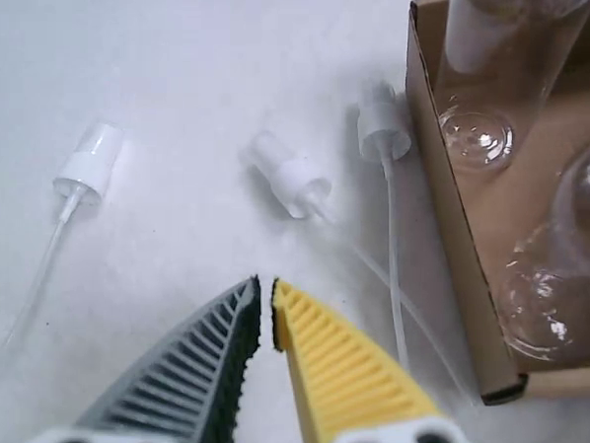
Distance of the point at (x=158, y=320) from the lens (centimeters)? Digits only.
19

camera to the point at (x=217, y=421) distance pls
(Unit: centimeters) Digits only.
9

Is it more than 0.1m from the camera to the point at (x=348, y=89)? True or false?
True.

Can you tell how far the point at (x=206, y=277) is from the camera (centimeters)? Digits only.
20

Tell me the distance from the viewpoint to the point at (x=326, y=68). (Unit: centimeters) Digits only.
25

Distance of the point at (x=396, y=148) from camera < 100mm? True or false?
False.

